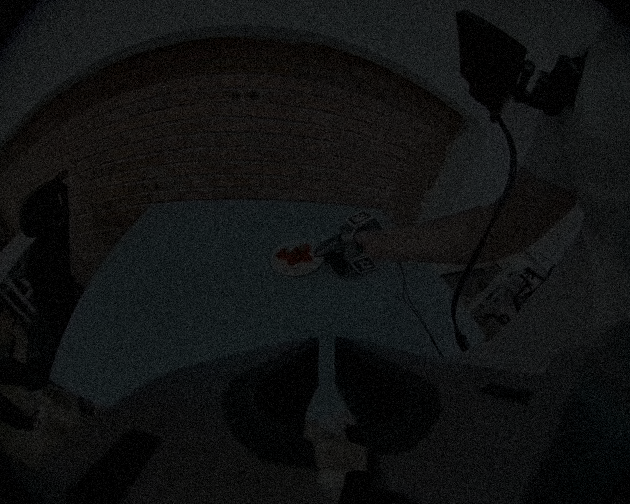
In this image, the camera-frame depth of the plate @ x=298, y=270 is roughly 44.2 cm.
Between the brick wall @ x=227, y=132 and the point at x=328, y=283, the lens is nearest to the point at x=328, y=283.
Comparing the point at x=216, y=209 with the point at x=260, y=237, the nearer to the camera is the point at x=260, y=237.
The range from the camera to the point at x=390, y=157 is 72.5 cm.
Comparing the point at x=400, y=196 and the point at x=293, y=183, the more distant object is the point at x=400, y=196.
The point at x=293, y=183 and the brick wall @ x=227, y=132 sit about 34.8 cm from each other.
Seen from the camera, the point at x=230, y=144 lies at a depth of 57.8 cm.
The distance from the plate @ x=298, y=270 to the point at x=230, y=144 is 58.1 cm.
